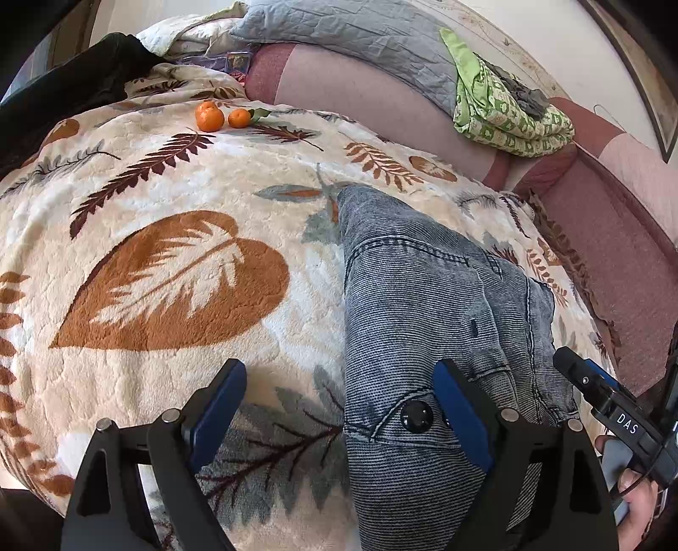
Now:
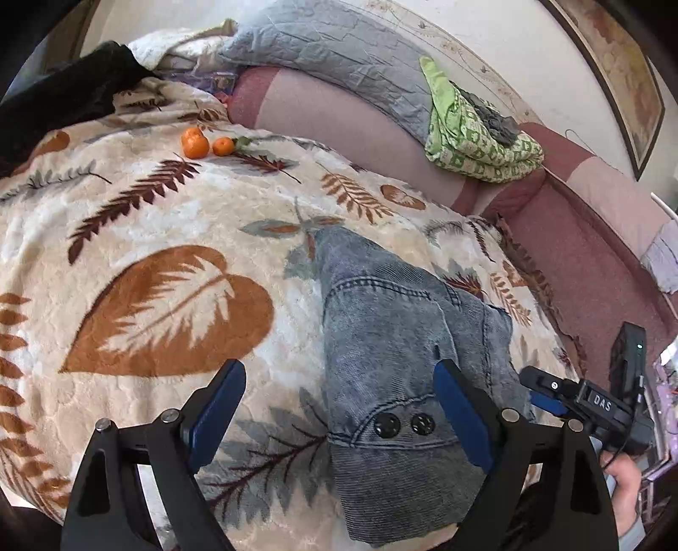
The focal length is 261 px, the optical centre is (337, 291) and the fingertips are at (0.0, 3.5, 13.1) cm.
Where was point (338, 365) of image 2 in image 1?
[360, 339]
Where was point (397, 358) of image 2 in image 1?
[428, 334]
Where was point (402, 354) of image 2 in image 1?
[434, 330]
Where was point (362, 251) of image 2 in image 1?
[391, 209]
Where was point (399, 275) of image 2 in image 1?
[433, 237]
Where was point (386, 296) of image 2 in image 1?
[418, 258]
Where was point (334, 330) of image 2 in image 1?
[356, 296]
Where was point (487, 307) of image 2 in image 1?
[530, 279]
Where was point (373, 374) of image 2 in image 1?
[402, 352]
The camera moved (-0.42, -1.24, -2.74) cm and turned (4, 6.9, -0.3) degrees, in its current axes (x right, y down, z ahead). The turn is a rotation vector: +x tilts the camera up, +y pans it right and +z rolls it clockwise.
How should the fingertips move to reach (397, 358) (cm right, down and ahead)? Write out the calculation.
Same point in image 1: (428, 334)
Lens distortion: too large to triangulate
Estimated depth ≈ 15.1 cm
Right of the camera ≈ 3.6 cm
Down from the camera ≈ 4.0 cm
From the fingertips = (right, down, depth) − fingertips = (3.6, 4.0, 15.1) − (0.0, 3.5, 13.1) = (3.6, 0.5, 2.0) cm
Between the fingers? no
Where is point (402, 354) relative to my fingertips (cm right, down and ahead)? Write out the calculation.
Same point in image 1: (434, 330)
Lens distortion: too large to triangulate
Estimated depth ≈ 15.4 cm
Right of the camera ≈ 4.0 cm
Down from the camera ≈ 3.9 cm
From the fingertips = (right, down, depth) − fingertips = (4.0, 3.9, 15.4) − (0.0, 3.5, 13.1) = (4.0, 0.4, 2.3) cm
Between the fingers? no
